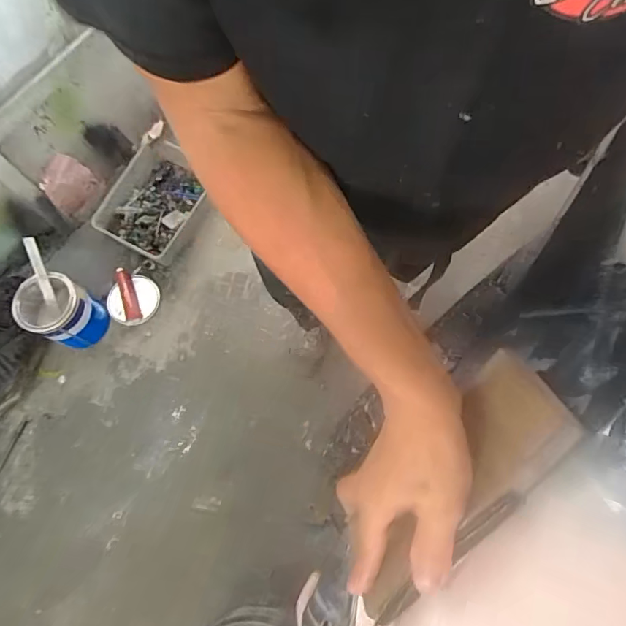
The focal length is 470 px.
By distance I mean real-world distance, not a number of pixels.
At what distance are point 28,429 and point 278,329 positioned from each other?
2.618 feet

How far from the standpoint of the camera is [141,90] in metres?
1.651

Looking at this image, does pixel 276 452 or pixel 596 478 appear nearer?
pixel 596 478

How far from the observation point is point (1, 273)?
1.515m

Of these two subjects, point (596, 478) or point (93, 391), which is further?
point (93, 391)

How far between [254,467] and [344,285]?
1134 mm

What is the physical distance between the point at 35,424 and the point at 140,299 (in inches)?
18.90

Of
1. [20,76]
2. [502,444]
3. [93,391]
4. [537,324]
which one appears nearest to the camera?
[502,444]

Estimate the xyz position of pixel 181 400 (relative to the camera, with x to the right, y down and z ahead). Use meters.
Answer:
(-0.401, 0.266, 1.428)

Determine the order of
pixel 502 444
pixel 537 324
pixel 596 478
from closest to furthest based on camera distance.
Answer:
pixel 596 478 < pixel 502 444 < pixel 537 324

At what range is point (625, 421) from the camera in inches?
10.56

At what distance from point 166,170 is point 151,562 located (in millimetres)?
1248

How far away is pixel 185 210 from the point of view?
5.116 feet

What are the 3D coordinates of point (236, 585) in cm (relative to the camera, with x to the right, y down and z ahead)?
(-19.0, 66.9, 115.9)

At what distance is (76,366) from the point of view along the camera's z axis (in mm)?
1499

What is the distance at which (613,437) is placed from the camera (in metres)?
0.268

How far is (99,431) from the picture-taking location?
140.9cm

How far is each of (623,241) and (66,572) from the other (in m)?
1.494

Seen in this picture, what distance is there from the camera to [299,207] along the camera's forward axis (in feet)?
1.022

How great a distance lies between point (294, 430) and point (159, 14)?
125.1cm

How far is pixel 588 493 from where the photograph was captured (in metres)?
0.263

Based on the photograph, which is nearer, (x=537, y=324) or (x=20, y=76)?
(x=537, y=324)

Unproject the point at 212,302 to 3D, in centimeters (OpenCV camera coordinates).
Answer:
(-33.6, -3.6, 155.5)
